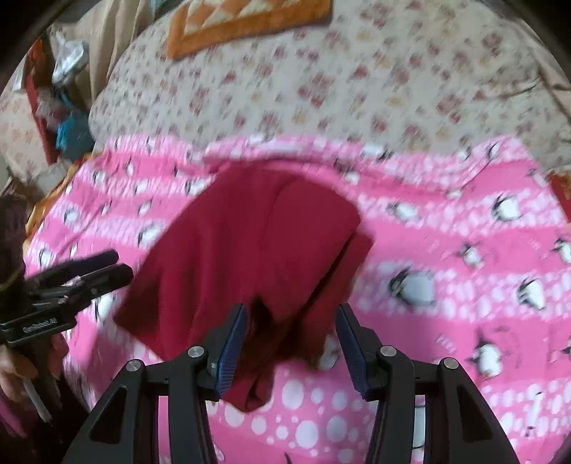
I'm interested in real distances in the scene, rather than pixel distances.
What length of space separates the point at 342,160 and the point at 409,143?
0.13 metres

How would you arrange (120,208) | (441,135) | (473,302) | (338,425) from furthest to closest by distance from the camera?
1. (120,208)
2. (441,135)
3. (473,302)
4. (338,425)

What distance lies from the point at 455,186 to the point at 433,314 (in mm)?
233

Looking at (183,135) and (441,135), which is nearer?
(441,135)

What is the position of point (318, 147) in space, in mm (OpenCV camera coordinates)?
(48, -162, 310)

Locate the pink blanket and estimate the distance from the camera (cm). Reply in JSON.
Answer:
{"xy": [445, 250], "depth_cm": 22.8}

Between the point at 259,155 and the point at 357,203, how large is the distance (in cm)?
18.0

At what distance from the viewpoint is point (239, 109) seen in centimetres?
36.2

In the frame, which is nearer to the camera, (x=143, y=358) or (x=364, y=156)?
(x=143, y=358)

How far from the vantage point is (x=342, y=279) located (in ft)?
0.56

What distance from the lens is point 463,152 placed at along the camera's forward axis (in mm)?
255

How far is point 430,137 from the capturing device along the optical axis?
28.2 cm

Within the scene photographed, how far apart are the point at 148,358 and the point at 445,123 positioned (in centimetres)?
55.3

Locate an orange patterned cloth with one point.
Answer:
(249, 25)

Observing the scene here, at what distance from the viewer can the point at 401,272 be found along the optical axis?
0.21 meters

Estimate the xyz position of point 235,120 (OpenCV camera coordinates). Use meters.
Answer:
(-0.104, -0.263, 0.374)

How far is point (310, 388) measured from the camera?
0.15m

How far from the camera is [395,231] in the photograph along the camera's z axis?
0.856 ft

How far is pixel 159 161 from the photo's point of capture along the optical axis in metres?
0.44
